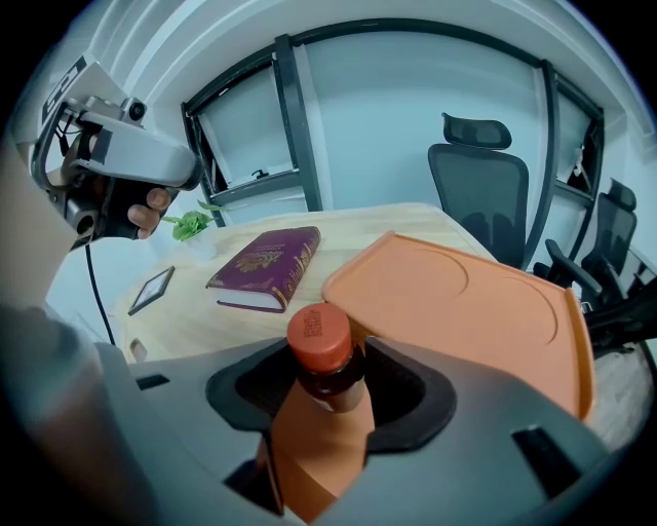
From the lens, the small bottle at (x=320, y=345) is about 8 cm away.
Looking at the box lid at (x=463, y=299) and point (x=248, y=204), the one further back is point (x=248, y=204).
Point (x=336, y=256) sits 33 cm from the camera.
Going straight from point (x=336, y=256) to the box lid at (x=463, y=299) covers 25 cm.
